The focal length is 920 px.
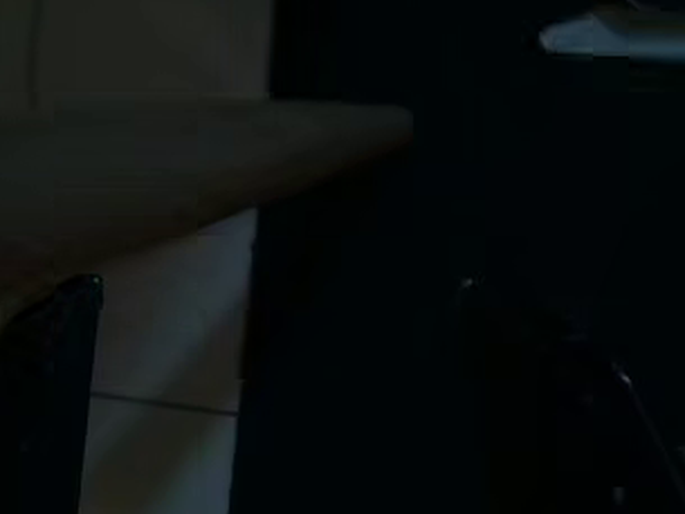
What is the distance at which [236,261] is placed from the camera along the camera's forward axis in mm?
682

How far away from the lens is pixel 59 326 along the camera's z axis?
0.313 feet

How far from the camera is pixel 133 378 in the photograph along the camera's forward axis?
2.281ft

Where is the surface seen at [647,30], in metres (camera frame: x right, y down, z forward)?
(0.203, -0.154, 0.646)

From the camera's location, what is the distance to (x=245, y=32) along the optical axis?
0.673 meters

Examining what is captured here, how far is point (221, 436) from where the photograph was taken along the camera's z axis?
69.3 cm

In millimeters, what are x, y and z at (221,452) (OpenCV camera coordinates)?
(-92, 147, 694)

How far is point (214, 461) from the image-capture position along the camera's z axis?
0.695m

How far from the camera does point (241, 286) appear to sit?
68.3cm

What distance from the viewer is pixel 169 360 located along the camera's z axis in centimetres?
69.3

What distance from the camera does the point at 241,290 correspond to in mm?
683

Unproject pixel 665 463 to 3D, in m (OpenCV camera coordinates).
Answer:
(0.026, 0.017, 0.081)
